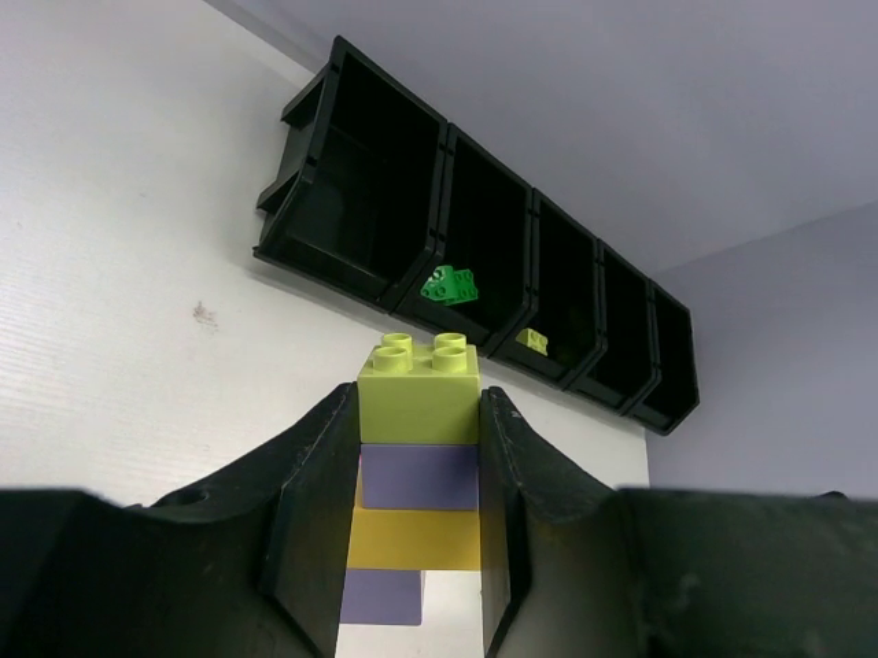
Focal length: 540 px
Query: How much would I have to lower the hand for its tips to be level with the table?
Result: The drop is 24.5cm.
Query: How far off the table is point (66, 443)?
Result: Its height is 0.0cm.
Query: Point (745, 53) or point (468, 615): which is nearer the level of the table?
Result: It's point (468, 615).
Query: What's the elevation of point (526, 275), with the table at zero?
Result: Its height is 7.9cm.
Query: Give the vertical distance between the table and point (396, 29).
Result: Its height is 6.1cm.
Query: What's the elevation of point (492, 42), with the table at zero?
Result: It's 11.3cm up.
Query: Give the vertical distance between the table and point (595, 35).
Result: Its height is 18.4cm.
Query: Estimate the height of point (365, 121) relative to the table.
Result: Its height is 3.0cm.
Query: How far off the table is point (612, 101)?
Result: It's 15.4cm up.
